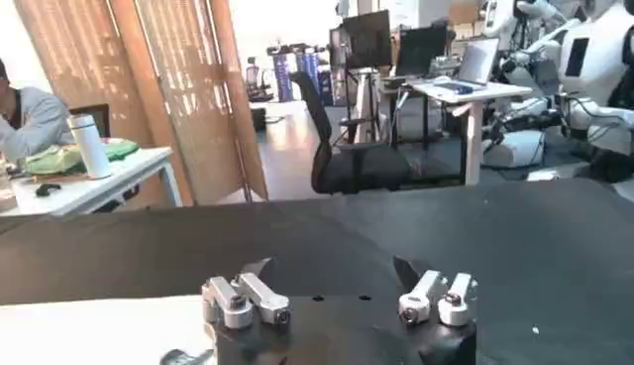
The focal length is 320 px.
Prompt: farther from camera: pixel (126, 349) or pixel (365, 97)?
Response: pixel (365, 97)

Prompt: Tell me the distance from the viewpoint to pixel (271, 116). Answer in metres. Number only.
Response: 5.99

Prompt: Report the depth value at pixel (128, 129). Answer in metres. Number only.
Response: 2.48

